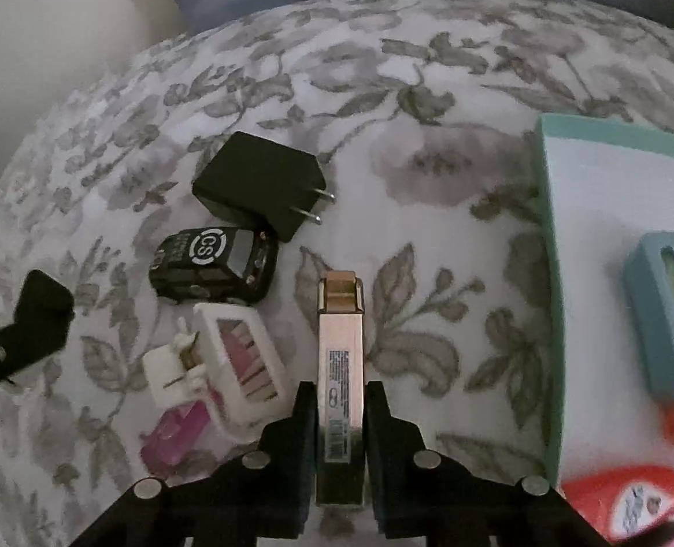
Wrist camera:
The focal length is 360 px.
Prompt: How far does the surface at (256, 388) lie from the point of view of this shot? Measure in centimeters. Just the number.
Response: 11.7

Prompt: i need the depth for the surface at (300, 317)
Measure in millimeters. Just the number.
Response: 148

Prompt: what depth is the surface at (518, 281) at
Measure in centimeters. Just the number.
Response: 12.9

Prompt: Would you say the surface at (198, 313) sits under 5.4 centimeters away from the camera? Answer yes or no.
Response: no

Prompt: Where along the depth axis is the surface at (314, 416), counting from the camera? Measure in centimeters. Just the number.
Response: 10.2

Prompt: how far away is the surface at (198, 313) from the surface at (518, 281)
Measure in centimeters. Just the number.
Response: 12.0

